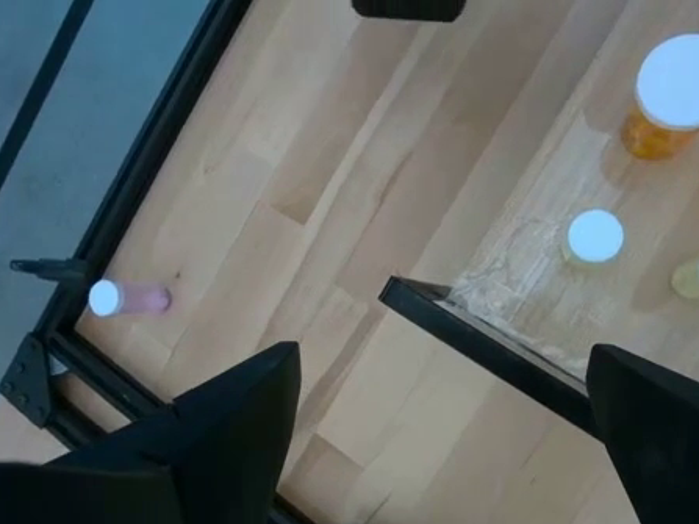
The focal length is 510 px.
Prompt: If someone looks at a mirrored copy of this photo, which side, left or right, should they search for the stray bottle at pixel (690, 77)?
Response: left

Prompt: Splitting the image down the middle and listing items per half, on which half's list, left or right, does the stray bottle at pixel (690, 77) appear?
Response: right

